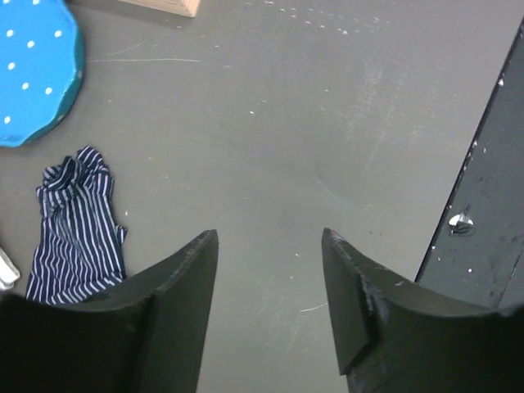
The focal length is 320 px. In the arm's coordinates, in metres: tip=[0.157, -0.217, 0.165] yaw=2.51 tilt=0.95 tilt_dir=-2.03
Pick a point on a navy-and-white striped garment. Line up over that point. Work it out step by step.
Navy-and-white striped garment: pixel (79, 261)
Spot straight below the gripper: (309, 226)
Gap right in the image ≈ -0.241 m
Gap up in the image ≈ -0.038 m
Image right, in the arm's axes = (cos(yaw), sin(yaw)) = (cos(2.51), sin(2.51)) = (-0.807, 0.590)
Image up, in the arm's axes = (-sin(yaw), cos(yaw)) = (-0.590, -0.807)
Move = gap right × image right + gap up × image up = -0.241 × (-0.807, 0.590) + (-0.038) × (-0.590, -0.807) = (0.217, -0.112) m
New position = tip + move = (0.157, -0.217) + (0.217, -0.112) = (0.374, -0.329) m
Length of the move = √(0.217² + (-0.112)²) = 0.244 m
Lined up before the move (within 0.02 m)? 0.244 ≥ 0.02, so no
